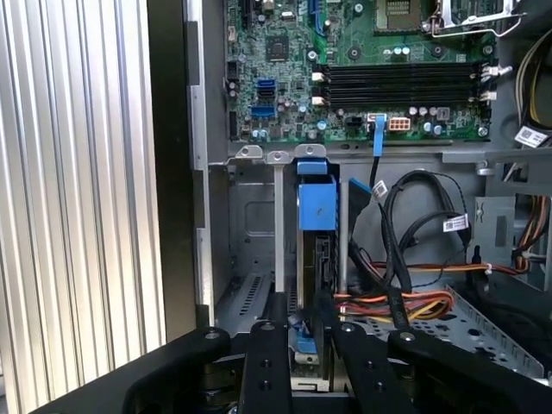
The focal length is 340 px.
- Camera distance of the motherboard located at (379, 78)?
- About 31.3 cm.
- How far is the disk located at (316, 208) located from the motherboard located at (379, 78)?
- ~18.4 cm
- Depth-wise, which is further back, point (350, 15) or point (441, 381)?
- The more distant is point (350, 15).
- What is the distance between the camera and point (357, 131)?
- I'd say 32.5 cm.
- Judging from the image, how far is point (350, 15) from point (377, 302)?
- approx 25.9 cm
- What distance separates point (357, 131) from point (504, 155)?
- I get 12.6 cm.
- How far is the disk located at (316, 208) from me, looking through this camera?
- Maybe 19.6 cm.
